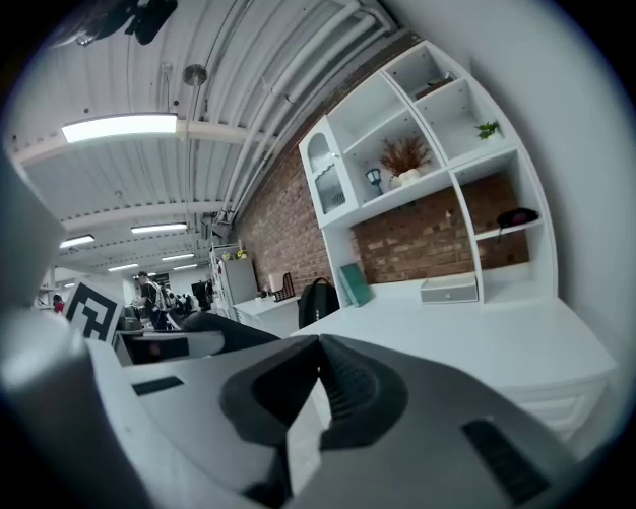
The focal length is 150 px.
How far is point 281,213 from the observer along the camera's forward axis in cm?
181.5

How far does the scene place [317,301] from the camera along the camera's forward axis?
1.035 m

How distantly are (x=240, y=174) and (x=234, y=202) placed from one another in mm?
658

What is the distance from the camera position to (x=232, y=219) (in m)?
3.076

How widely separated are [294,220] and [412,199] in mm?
1213

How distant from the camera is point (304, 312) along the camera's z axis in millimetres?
1056

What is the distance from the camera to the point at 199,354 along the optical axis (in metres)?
0.124

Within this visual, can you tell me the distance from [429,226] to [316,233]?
92.5 centimetres

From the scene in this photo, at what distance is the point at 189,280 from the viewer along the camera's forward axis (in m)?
4.338

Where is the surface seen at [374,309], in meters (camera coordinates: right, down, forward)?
(0.289, 0.281, 0.733)

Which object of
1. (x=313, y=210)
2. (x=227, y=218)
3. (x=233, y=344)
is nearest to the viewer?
(x=233, y=344)

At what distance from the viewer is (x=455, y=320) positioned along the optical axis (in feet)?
1.285

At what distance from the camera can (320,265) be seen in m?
1.424

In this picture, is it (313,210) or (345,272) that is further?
(313,210)

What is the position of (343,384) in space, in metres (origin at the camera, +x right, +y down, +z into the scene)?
(0.015, 0.074, 0.071)

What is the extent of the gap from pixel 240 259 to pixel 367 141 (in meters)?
2.585

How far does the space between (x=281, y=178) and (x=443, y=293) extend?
189.8cm

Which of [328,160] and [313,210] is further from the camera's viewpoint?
[313,210]

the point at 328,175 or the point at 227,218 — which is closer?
the point at 328,175

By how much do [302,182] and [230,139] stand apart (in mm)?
1070

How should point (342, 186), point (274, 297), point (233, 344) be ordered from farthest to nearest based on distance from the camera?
point (274, 297) → point (342, 186) → point (233, 344)

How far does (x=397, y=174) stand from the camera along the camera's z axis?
634mm

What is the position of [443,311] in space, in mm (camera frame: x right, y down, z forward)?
(489, 221, 476)
